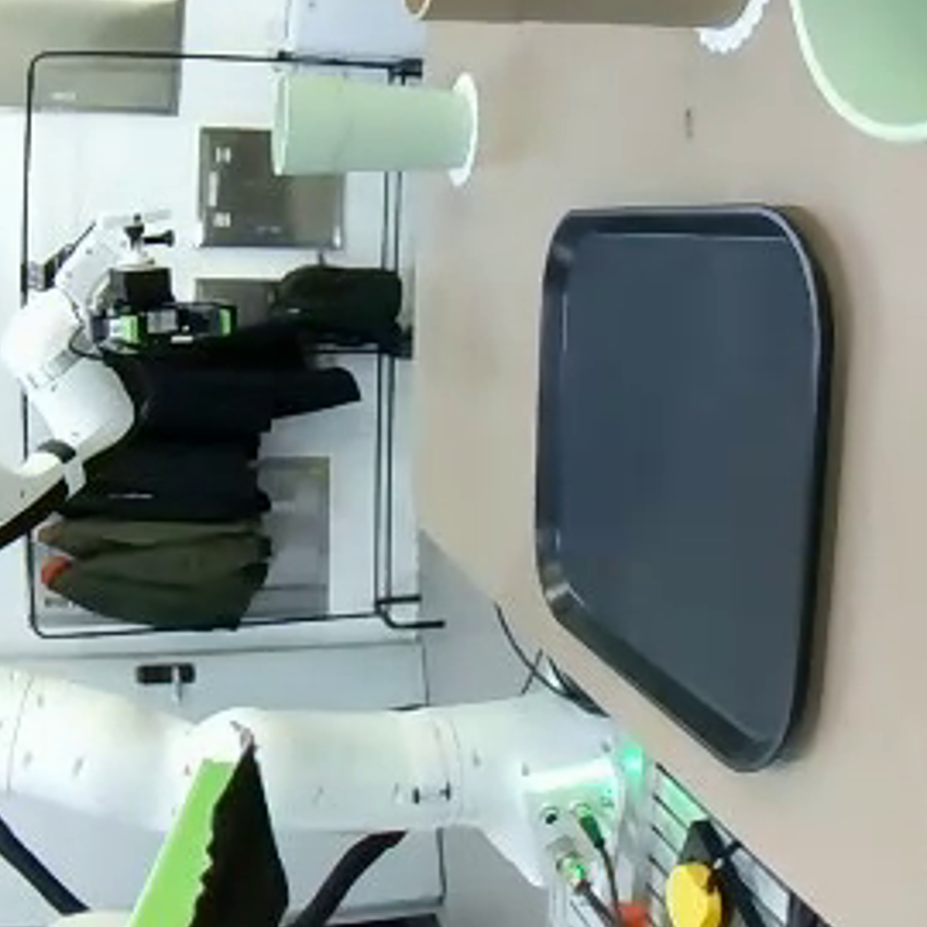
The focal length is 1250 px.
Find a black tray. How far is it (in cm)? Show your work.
Location: (681, 513)
Edges: (674, 720), (689, 209)
Size in the image = sqrt((689 - 674)^2 + (720 - 209)^2) = 511 px
Real size ≈ 26.6 cm
Distance = focal length * real size / size in the image = 1250 * 26.6 / 511 = 65.1 cm
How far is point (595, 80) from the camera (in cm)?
76.1
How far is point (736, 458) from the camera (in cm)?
59.8
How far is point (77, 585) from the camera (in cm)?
392.0
